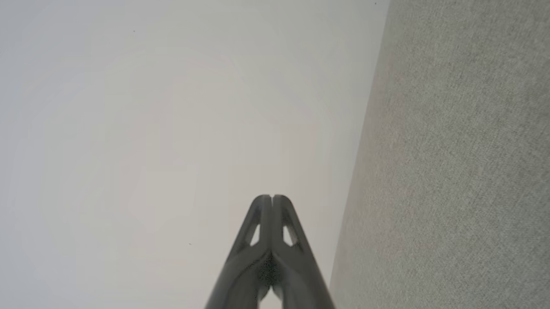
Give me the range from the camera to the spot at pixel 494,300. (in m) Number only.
0.165
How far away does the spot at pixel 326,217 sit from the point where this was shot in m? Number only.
0.738
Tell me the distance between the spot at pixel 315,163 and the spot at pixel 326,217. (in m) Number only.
0.140
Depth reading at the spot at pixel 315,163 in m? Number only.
0.688
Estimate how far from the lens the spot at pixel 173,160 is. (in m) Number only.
0.609
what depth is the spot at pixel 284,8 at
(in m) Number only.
0.573
